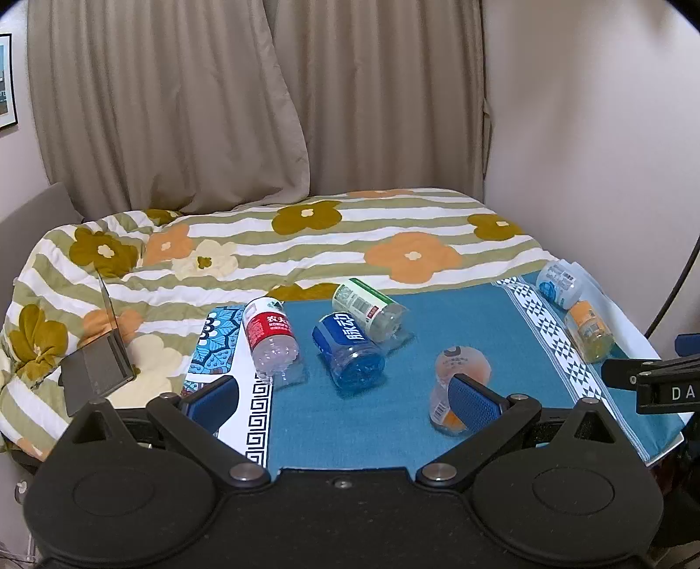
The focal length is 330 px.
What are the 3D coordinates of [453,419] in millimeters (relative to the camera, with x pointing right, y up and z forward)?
(116, -122, 315)

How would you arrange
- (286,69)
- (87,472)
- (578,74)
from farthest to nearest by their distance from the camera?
(286,69)
(578,74)
(87,472)

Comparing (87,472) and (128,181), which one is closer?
(87,472)

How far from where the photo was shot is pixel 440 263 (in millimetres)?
936

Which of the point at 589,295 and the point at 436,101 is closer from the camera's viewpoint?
the point at 589,295

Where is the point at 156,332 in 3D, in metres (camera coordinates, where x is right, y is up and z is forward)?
(-0.509, -0.080, 0.784)

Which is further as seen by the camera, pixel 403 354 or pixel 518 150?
pixel 518 150

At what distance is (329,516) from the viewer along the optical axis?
0.05 meters

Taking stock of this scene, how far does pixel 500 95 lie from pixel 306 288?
1.22 m

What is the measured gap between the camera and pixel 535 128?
98.7 cm

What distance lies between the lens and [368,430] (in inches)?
13.78

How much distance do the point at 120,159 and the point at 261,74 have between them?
2.600ft

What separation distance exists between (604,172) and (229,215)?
140.5 cm

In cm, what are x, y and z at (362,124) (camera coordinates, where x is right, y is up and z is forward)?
(8.7, 82.5, 134.5)

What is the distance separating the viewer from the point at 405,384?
1.302 feet

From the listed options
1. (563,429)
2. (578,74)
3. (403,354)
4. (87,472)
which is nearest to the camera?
(87,472)

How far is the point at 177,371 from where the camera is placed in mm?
671

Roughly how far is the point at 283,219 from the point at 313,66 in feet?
2.34

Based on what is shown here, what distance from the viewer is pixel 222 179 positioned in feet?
4.48

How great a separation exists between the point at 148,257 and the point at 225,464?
4.296 feet

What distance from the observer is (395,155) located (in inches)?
57.31

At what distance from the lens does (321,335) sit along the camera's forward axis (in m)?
0.41

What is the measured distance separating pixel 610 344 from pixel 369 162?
53.40 inches
